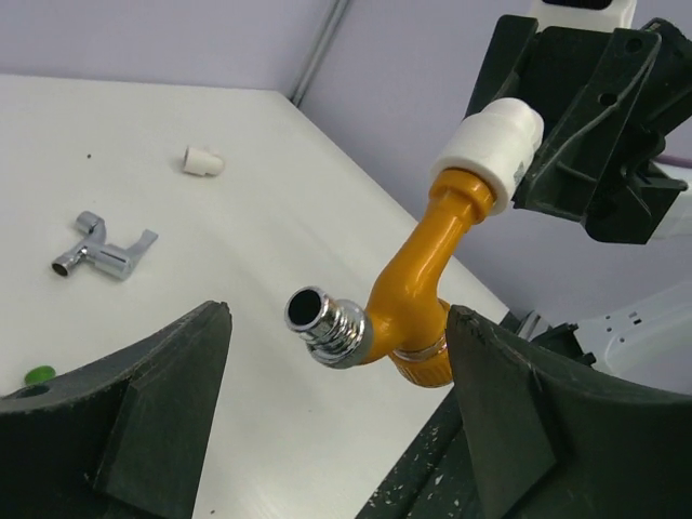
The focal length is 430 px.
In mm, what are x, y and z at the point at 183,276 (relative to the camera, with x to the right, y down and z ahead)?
(-184, 16, 475)

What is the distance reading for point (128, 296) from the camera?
16.69 inches

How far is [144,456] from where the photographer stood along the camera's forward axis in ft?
0.28

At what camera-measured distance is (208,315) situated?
12.9 centimetres

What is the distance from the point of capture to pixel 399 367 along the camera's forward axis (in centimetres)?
19.1

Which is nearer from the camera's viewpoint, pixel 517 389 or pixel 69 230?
pixel 517 389

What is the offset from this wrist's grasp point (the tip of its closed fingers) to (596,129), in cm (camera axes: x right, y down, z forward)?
(13.7, -8.9, 7.6)

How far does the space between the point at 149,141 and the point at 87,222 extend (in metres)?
0.22

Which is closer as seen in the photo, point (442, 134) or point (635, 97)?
point (635, 97)

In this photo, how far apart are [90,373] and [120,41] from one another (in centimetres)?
71.9

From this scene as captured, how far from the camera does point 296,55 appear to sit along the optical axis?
931 millimetres

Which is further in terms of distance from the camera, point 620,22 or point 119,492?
point 620,22

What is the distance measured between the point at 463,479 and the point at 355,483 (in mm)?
141

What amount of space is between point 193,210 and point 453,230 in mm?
461

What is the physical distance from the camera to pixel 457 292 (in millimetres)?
755

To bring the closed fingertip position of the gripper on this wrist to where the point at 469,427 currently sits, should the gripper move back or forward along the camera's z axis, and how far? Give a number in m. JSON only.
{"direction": "back", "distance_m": 0.026}

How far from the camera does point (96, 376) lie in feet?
0.27

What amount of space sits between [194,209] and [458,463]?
0.46m

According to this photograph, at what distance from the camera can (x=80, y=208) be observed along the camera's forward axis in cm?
46.8

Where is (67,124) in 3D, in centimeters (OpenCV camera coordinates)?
(-36.5, -17.9, 54.8)

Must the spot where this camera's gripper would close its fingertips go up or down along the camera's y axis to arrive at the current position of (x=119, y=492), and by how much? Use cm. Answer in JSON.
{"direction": "down", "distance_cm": 2.3}

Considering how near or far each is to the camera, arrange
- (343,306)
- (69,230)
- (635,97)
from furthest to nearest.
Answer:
(69,230) > (635,97) > (343,306)

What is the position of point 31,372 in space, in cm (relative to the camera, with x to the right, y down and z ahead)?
(-24.1, 8.4, 32.1)

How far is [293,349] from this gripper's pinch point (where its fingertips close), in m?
0.35

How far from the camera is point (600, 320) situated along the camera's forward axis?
497mm

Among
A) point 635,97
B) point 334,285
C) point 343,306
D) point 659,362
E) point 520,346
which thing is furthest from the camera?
point 659,362

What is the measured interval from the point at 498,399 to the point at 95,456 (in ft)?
0.28
